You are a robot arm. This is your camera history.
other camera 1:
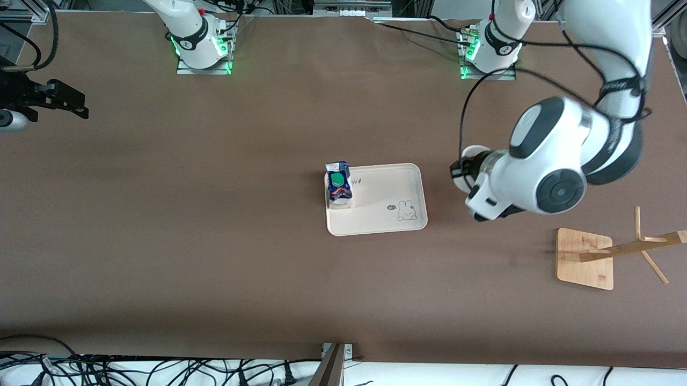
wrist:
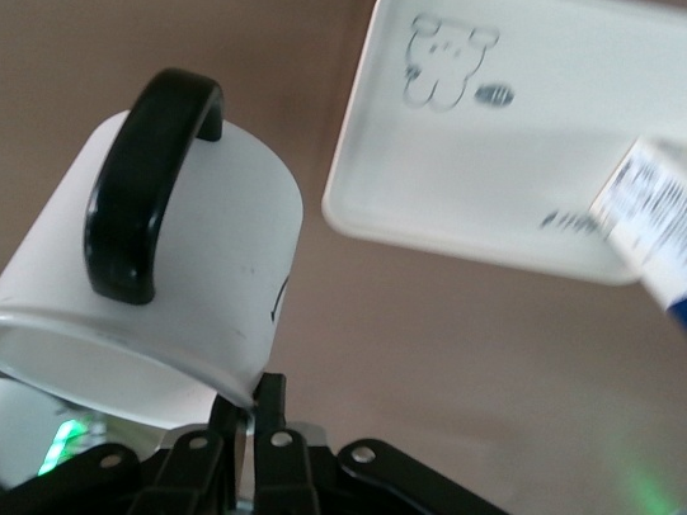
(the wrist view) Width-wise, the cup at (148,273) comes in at eighty millimetres.
